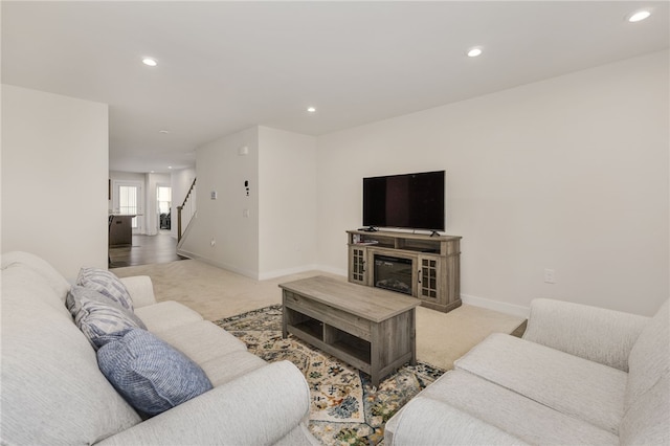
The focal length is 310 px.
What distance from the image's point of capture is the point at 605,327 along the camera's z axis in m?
1.55

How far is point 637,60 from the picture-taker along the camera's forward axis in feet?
8.76

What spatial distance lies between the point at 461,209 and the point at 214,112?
3.45 metres

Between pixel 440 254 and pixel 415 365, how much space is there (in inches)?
60.7

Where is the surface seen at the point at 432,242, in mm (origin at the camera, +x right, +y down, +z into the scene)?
(1175, 233, 3729)

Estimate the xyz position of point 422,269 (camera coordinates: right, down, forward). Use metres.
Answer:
(1.03, 0.55, 3.64)

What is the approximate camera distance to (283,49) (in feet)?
8.25

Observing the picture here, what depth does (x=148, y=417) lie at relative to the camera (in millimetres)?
979

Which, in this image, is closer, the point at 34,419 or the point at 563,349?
the point at 34,419

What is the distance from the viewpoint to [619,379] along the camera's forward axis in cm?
134

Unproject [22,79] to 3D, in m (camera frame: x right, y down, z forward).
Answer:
(-3.10, -1.43, 3.08)

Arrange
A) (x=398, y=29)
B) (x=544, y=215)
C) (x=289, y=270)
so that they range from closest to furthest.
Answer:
(x=398, y=29)
(x=544, y=215)
(x=289, y=270)

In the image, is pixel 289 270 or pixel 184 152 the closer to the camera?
pixel 289 270

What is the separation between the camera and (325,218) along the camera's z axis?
5523 mm

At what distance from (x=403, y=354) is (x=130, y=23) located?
2.99 meters

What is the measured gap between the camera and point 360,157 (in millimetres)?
4902

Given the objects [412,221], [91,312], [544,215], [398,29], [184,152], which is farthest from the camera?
[184,152]

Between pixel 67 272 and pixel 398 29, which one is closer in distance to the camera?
pixel 398 29

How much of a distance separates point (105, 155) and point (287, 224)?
8.64 ft

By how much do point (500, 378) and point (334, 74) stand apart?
277cm

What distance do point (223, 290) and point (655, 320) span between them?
4.16 metres

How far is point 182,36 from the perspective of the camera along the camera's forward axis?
7.59 ft

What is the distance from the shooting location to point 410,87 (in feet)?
10.9
